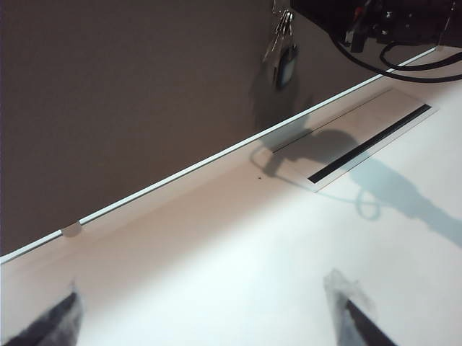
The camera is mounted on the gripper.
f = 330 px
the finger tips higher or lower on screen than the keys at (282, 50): Lower.
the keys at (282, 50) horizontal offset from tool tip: 71 mm right.
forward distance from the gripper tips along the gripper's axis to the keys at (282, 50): 444 mm.
